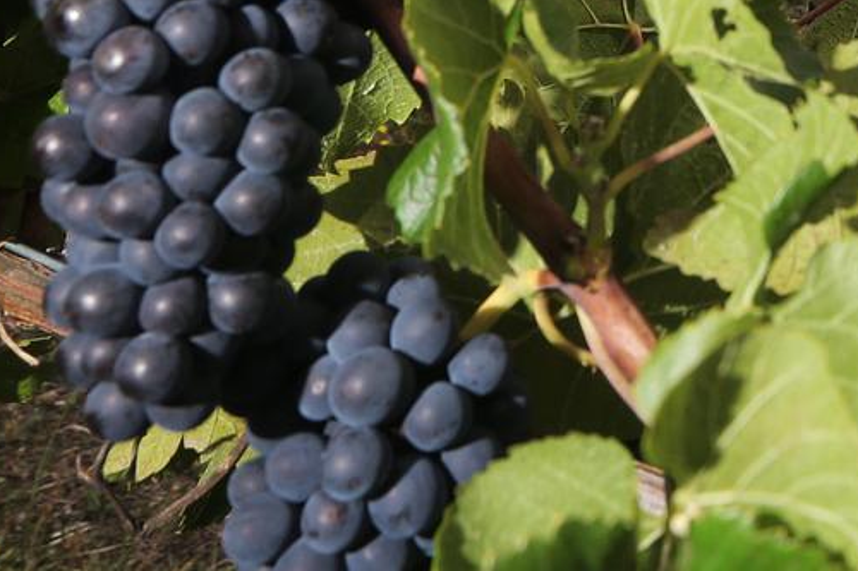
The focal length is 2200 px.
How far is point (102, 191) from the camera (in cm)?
41.0
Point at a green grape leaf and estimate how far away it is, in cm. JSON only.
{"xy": [460, 110], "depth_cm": 39.8}
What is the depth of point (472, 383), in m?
0.42
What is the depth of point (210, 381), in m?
0.41
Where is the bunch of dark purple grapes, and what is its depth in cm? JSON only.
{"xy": [189, 108], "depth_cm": 39.8}
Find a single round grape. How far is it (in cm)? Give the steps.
Location: (127, 126)
Edges: (84, 127), (167, 122)
Apparent size = sqrt((167 - 84)^2 + (127 - 122)^2) = 83 px
True size: about 1.5 cm
Depth = focal length * true size / apparent size = 2200 * 1.5 / 83 = 39.8 cm
